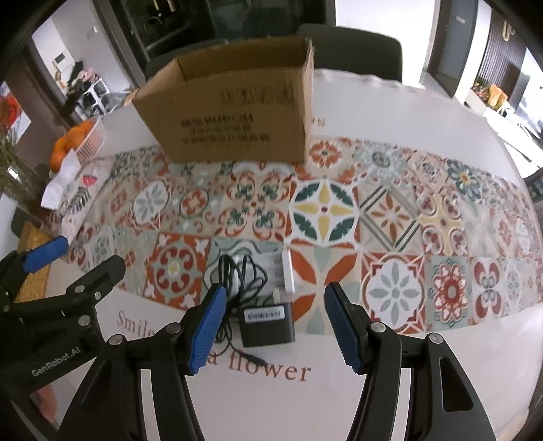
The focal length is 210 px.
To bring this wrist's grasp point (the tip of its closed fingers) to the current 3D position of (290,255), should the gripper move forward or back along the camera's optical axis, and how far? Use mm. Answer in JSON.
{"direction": "forward", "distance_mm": 97}

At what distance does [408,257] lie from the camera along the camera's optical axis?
219 mm

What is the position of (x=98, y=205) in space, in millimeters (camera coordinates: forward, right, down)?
(327, -377, -60)

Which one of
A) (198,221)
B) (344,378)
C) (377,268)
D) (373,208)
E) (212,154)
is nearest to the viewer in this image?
(344,378)

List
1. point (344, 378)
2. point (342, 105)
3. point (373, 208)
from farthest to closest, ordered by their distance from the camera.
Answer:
point (342, 105), point (373, 208), point (344, 378)

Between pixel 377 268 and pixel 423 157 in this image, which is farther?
pixel 423 157

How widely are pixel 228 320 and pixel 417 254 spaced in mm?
242

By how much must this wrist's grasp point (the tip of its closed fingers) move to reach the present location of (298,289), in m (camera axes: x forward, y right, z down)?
(0.094, 0.025, 0.025)

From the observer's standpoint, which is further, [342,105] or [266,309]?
[342,105]

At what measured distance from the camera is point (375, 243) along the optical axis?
0.232 m

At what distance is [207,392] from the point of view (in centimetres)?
18.4

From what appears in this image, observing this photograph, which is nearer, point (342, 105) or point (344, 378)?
point (344, 378)

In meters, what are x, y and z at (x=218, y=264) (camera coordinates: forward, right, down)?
(0.247, -0.069, 0.037)

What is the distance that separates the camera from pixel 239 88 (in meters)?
0.179

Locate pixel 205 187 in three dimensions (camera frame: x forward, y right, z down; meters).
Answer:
(0.296, -0.103, -0.069)

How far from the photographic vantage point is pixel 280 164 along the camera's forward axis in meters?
0.296

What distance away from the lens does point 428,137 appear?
29.4cm

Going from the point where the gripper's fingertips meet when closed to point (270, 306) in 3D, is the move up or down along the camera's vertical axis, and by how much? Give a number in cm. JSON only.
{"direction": "down", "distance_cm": 3.2}

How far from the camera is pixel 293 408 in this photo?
0.169m

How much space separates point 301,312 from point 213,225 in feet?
0.513

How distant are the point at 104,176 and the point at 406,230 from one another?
1.878ft

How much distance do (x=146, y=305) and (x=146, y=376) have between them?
0.105m

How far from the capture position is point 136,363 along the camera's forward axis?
5.8 cm

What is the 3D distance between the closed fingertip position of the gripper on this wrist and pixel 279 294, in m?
0.077

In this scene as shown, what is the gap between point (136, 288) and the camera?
0.246m

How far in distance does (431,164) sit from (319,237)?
249mm

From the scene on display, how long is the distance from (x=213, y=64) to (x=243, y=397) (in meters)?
0.486
